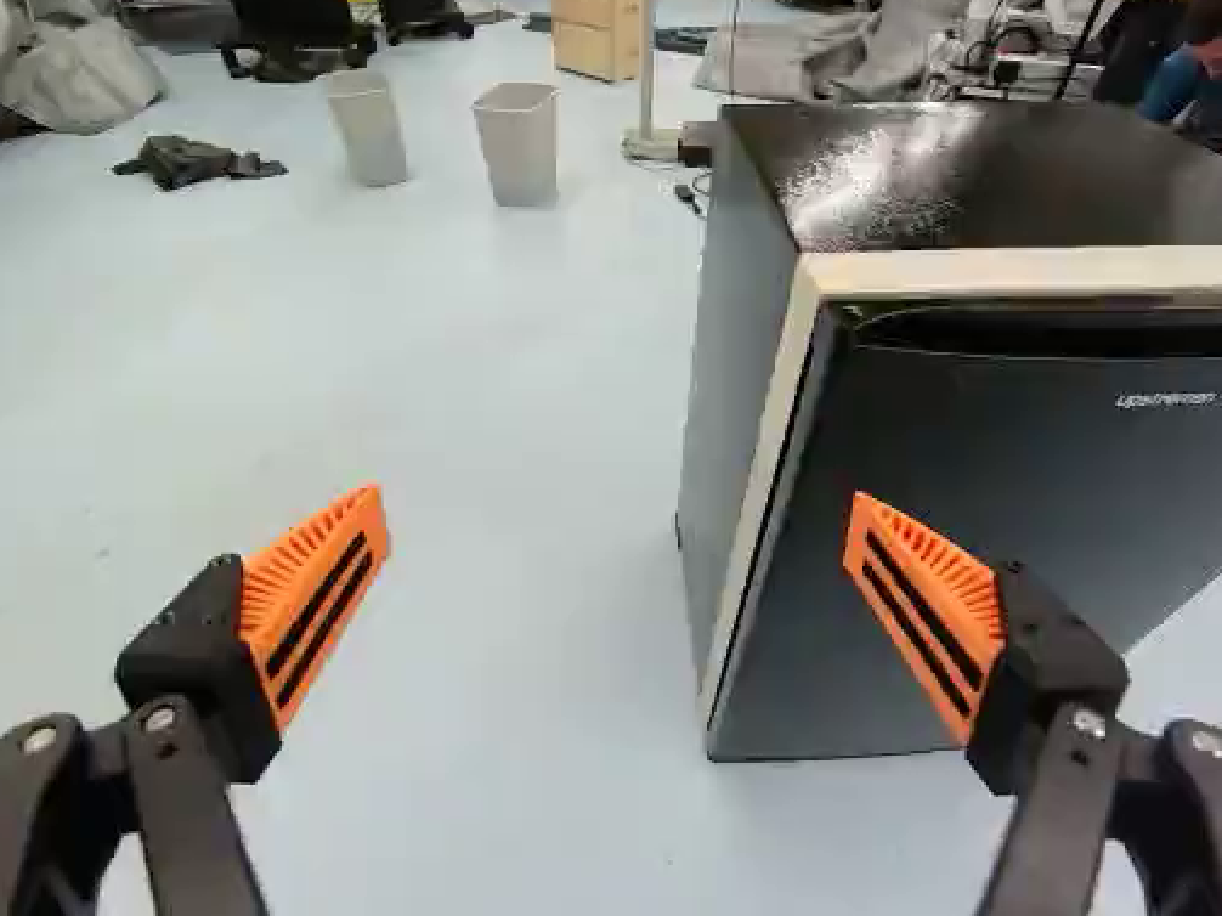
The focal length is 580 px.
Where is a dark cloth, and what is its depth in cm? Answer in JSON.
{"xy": [193, 161], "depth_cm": 234.1}
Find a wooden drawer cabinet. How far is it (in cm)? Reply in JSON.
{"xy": [596, 13], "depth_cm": 318.3}
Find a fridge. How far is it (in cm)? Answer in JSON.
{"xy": [1036, 523], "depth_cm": 46.1}
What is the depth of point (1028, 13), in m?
2.11
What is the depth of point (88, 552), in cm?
105.1
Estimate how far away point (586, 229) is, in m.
2.05
